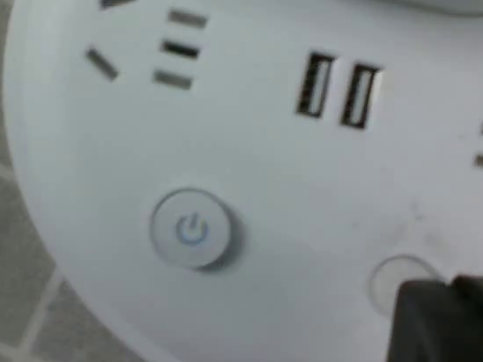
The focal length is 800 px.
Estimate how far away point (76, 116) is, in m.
0.16
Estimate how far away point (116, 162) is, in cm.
15.6
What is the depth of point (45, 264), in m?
0.19
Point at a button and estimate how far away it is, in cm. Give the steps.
Position in the image: (189, 217)
Endpoints: (151, 229), (231, 229)
Size in pixels = 231 − 151 = 80 px
True size ≈ 1.5 cm
Depth = focal length × true size / size in pixels = 800 × 1.5 / 80 = 15.0 cm
